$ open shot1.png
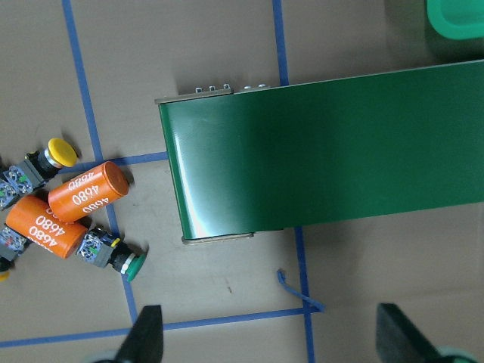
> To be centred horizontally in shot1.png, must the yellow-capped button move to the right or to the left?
Right
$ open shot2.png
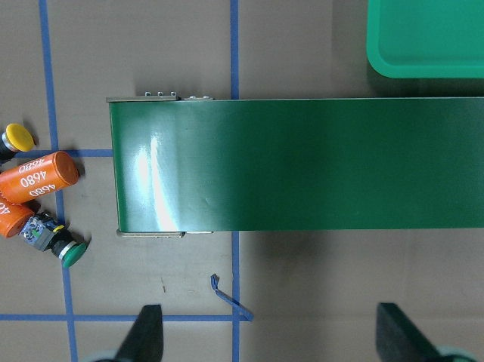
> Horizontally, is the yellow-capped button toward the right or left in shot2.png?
Left
